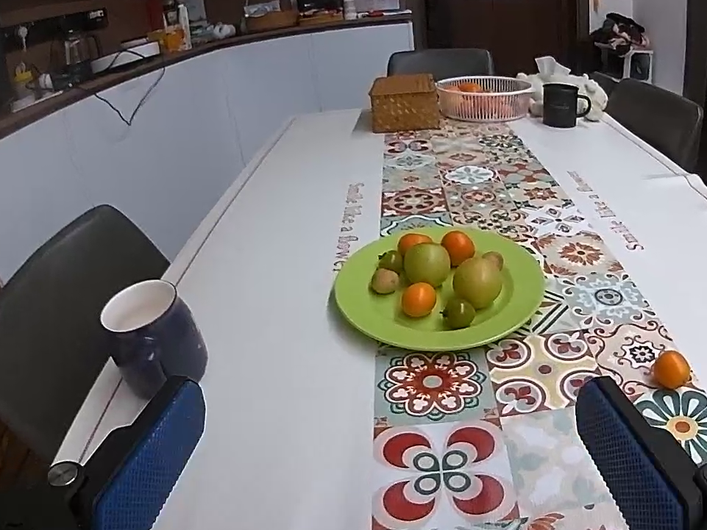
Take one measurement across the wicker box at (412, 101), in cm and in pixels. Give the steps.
Actual size: about 15.3 cm
Endpoints: (371, 105), (438, 100)
Size in pixels = sqrt((438 - 371)^2 + (105 - 100)^2) = 67 px
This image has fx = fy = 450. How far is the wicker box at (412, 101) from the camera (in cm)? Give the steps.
Distance = focal length * actual size / size in pixels = 450 * 15.3 / 67 = 102.8 cm
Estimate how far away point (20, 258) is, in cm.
74.3
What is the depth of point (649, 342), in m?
0.377
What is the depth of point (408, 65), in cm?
143.7
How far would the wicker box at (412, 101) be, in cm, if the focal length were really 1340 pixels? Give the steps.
Distance = focal length * actual size / size in pixels = 1340 * 15.3 / 67 = 306.0 cm
